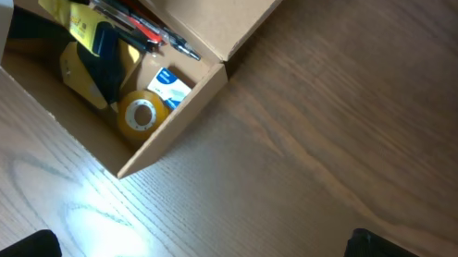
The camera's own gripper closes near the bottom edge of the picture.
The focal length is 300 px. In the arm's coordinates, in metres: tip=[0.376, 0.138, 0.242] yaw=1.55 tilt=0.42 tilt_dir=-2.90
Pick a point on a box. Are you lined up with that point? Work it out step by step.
Box: pixel (214, 9)
Where the gripper would land: (224, 169)
Error right in the picture ≈ -0.006 m
Error up in the picture ≈ 0.137 m
Picture right, in the arm's axes = (cos(yaw), sin(yaw)) = (cos(1.55), sin(1.55)) = (0.021, 1.000)
Picture up, in the arm's axes = (-sin(yaw), cos(yaw)) = (-1.000, 0.021)
Move = error right × picture right + error up × picture up = -0.006 × (0.021, 1.000) + 0.137 × (-1.000, 0.021) = (-0.137, -0.003) m
New position = tip + move = (0.376, 0.138) + (-0.137, -0.003) = (0.239, 0.135) m
Distance to move = √((-0.137)² + (-0.003)²) = 0.137 m
Lined up (within 0.02 m)? 0.137 ≥ 0.02, so no
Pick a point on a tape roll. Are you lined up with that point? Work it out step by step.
Tape roll: pixel (143, 100)
Where the gripper would land: (224, 169)
Error right in the picture ≈ -0.089 m
Error up in the picture ≈ 0.076 m
Picture right, in the arm's axes = (cos(yaw), sin(yaw)) = (cos(1.55), sin(1.55)) = (0.021, 1.000)
Picture up, in the arm's axes = (-sin(yaw), cos(yaw)) = (-1.000, 0.021)
Move = error right × picture right + error up × picture up = -0.089 × (0.021, 1.000) + 0.076 × (-1.000, 0.021) = (-0.078, -0.087) m
New position = tip + move = (0.376, 0.138) + (-0.078, -0.087) = (0.298, 0.051) m
Distance to move = √((-0.078)² + (-0.087)²) = 0.117 m
Lined up (within 0.02 m)? 0.117 ≥ 0.02, so no
